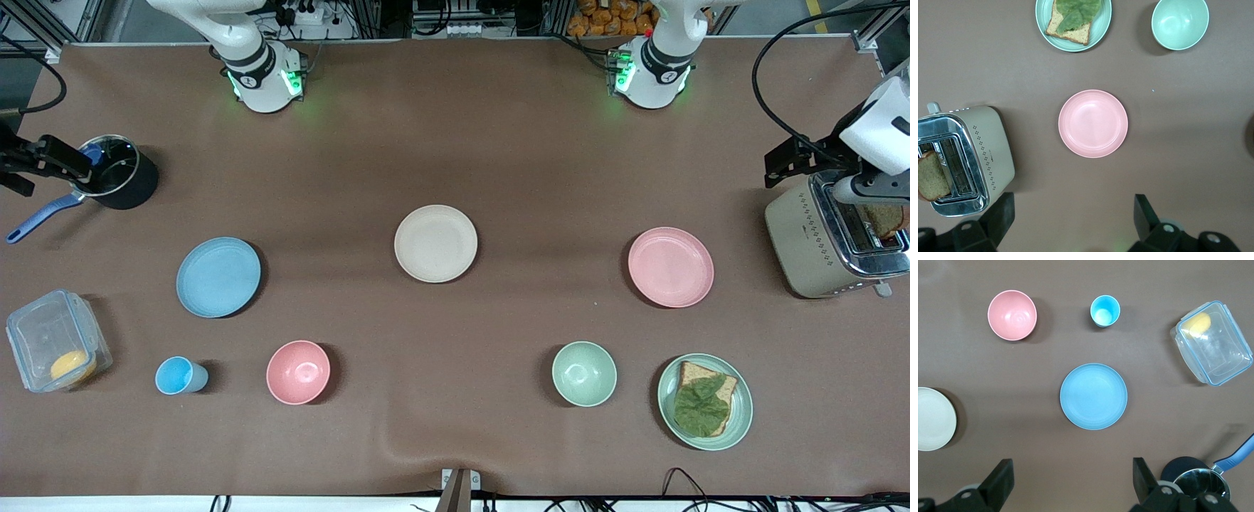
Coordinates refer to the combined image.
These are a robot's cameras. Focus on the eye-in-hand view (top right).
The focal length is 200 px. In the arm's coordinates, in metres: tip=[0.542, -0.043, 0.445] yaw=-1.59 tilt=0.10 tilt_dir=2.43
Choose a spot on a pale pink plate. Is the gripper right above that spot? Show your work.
Pale pink plate: at (1093, 123)
Going straight down, the gripper lands at: (1093, 124)
Offset right in the image ~ -0.002 m
Offset up in the image ~ 0.004 m
Image right, in the arm's axes = (cos(yaw), sin(yaw)) = (cos(-1.59), sin(-1.59)) = (-0.019, -1.000)
Image up, in the arm's axes = (-sin(yaw), cos(yaw)) = (1.000, -0.019)
Move = offset right * image right + offset up * image up = -0.002 * (-0.019, -1.000) + 0.004 * (1.000, -0.019) = (0.004, 0.002) m
New position = tip + move = (0.542, -0.043) + (0.004, 0.002) = (0.546, -0.041) m
Length of the move = sqrt(0.004**2 + 0.002**2) = 0.004 m
Lined up (within 0.02 m)? 0.004 < 0.02, so yes
